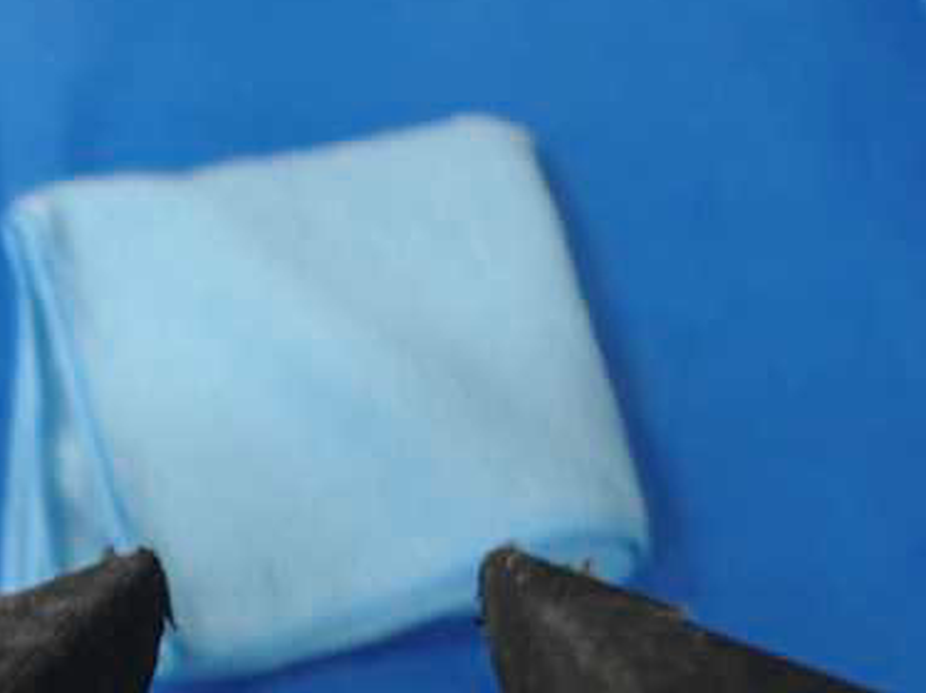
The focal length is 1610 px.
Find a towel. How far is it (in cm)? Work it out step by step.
Pixel: (315, 374)
Endpoints: (9, 451), (603, 355)
Size in pixels = sqrt((603 - 9)**2 + (451 - 355)**2) = 602 px
True size ~ 15.2 cm
Distance = focal length * true size / size in pixels = 1610 * 15.2 / 602 = 40.7 cm
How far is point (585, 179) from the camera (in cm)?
44.7
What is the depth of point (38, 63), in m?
0.490
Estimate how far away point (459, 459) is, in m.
0.383
